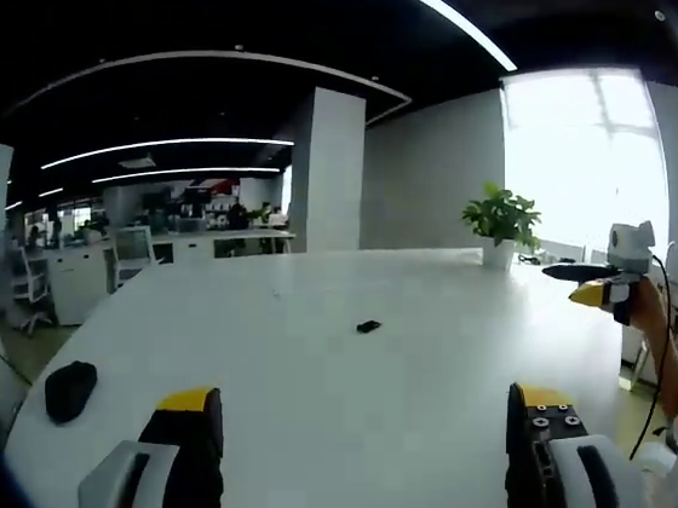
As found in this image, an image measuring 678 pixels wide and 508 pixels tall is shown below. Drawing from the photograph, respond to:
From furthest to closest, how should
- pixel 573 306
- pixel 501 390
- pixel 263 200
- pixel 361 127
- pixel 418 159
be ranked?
1. pixel 263 200
2. pixel 361 127
3. pixel 418 159
4. pixel 573 306
5. pixel 501 390

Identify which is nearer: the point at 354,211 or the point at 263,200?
the point at 354,211

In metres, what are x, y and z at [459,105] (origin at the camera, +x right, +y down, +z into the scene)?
(1.438, -1.869, 2.528)

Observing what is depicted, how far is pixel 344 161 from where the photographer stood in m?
3.63

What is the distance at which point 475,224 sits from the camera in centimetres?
114.1

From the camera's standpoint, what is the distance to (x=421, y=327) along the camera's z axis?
0.39m

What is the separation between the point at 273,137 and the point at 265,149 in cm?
53.7

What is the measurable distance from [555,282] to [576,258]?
4.892 ft

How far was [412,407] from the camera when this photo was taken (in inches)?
8.00

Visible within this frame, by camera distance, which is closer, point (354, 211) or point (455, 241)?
point (455, 241)

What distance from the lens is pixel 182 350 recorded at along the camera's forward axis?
0.28 metres

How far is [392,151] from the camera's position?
12.160ft

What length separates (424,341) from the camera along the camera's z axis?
0.34 metres

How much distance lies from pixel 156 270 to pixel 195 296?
398mm

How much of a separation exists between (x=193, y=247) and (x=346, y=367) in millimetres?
2316

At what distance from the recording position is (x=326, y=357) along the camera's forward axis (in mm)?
300

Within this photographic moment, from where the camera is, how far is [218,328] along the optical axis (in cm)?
36.1

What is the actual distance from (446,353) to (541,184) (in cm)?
252.9

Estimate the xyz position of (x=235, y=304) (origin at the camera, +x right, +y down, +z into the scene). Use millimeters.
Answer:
(-205, 96, 470)

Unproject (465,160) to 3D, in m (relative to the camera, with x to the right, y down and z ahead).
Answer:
(1.449, -1.123, 2.591)

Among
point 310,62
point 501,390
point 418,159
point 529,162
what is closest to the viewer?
point 501,390

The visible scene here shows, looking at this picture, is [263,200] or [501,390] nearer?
[501,390]

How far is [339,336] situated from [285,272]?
0.44 m
